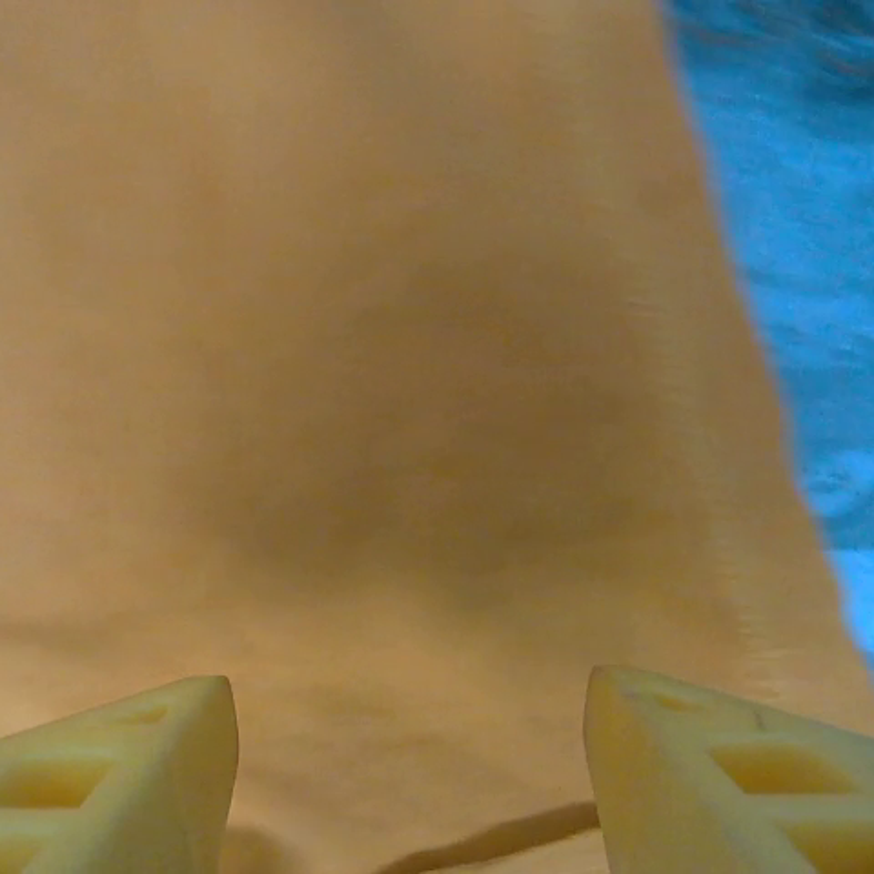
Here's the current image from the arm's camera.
Would you say the end effector should go up or down, in its camera view, to point directly at the cloth @ <294, 346>?

Up

What forward advance puts the fingertips level with the cloth @ <294, 346> in centimeters?

Roughly 5.4 cm

If I wanted my jaws lined up with the cloth @ <294, 346>, how far would I slide sideways in centimeters?

Left 2.0 cm

